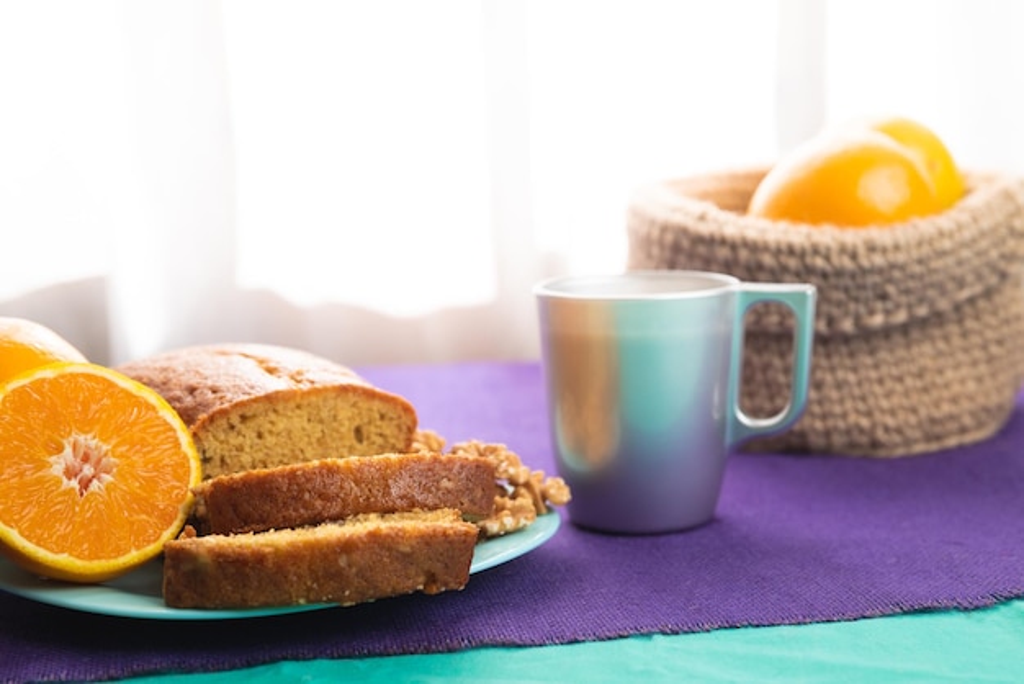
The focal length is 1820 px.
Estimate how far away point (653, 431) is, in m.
0.63
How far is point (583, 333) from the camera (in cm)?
63.0
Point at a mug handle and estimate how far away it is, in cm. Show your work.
Pixel: (800, 359)
Edges: (758, 436), (787, 285)
Apparent span = √((787 - 758)² + (436 - 285)²) = 154 px
True span ≈ 5.6 cm
Depth = focal length · true span / apparent span = 1820 · 5.6 / 154 = 66.2 cm
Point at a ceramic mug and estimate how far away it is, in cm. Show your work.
Pixel: (655, 391)
Edges: (592, 526), (710, 274)
Apparent span = √((710 - 592)² + (526 - 274)²) = 278 px
True span ≈ 9.7 cm
Depth = focal length · true span / apparent span = 1820 · 9.7 / 278 = 63.5 cm
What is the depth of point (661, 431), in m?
0.63
